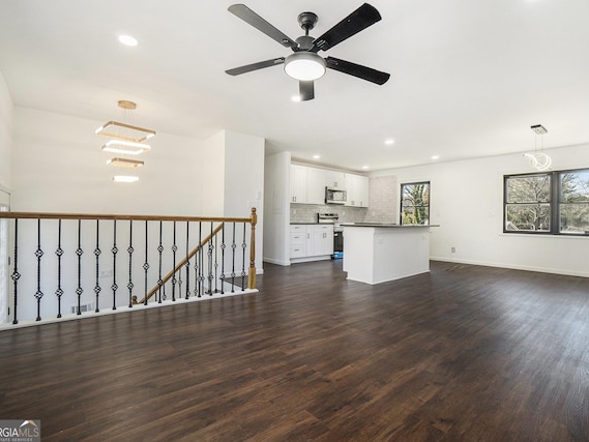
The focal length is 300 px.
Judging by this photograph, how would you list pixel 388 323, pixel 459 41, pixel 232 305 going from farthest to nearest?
1. pixel 232 305
2. pixel 388 323
3. pixel 459 41

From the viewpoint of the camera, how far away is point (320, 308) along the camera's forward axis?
355cm

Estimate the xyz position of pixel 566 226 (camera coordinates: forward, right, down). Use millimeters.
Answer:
(5875, 5618, 105)

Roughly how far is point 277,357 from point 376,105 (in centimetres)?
345

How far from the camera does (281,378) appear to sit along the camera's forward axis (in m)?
2.02

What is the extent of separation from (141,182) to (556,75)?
6.23 m

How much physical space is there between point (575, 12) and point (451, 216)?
6.00m

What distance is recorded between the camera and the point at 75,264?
4967 mm

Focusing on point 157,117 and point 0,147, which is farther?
point 157,117

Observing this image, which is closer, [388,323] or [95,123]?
[388,323]

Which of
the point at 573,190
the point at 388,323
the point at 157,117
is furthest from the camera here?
the point at 573,190

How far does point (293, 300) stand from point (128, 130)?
171 inches

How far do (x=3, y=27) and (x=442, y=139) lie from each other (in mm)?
6174

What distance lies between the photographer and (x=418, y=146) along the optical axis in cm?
625

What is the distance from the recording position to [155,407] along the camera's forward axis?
1.71 meters

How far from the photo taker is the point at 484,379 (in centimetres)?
200

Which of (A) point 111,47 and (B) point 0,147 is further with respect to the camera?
(B) point 0,147

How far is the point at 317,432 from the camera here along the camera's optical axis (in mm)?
1501

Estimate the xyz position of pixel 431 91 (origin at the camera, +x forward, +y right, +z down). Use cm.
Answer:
(358, 169, -160)

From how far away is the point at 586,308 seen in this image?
361 cm

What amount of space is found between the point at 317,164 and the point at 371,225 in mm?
4135

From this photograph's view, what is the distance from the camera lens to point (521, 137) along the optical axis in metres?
5.30

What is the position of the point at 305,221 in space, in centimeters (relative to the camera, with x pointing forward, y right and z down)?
(829, 34, 0)
